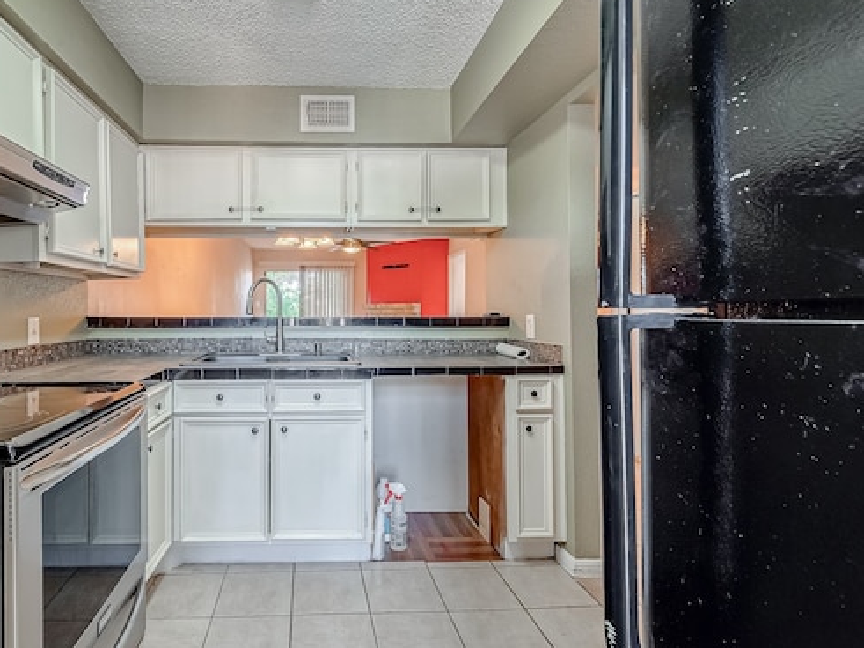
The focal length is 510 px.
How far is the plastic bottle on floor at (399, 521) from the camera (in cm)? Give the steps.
Edge pixels: (398, 482), (398, 552)
Physical span ≈ 35.0 cm
Span in the image = 552 − 482 = 70 px
Depth = focal length × physical span / span in the image = 510 × 35.0 / 70 = 255.0 cm
